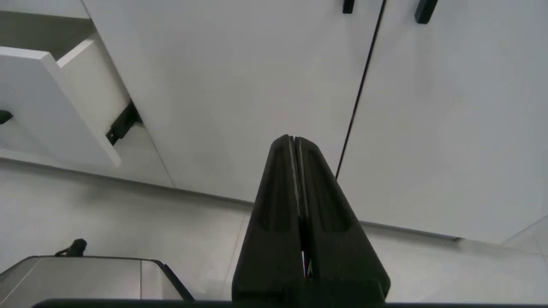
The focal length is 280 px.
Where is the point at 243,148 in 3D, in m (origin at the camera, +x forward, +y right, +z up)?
(0.562, -0.060, 0.013)

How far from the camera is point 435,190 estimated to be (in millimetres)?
568

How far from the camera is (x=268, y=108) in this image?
47.1 centimetres

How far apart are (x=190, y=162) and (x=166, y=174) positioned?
0.10 m

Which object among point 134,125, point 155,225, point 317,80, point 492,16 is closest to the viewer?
point 492,16

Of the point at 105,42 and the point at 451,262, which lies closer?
the point at 105,42

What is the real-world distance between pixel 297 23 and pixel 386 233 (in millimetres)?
629

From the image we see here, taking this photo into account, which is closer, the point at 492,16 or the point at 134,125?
the point at 492,16

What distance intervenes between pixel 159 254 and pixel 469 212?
736 mm

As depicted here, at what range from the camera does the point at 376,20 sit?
0.34 meters

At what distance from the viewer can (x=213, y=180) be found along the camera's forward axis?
67.3cm

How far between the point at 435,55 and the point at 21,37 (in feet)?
2.00

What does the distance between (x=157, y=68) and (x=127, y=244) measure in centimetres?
51.7

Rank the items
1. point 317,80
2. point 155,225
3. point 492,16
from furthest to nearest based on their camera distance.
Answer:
point 155,225 > point 317,80 > point 492,16

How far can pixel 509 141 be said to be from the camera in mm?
442

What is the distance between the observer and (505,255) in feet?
2.43

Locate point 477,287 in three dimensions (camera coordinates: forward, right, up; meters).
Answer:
(0.687, 0.498, -0.325)

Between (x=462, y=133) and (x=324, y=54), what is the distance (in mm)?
262

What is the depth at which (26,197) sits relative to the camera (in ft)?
2.71

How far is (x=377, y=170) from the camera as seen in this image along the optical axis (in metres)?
0.55

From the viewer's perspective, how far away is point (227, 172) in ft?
2.09

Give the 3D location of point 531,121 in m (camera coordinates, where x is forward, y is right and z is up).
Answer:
(0.407, 0.374, 0.050)

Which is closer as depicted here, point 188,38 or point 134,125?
point 188,38
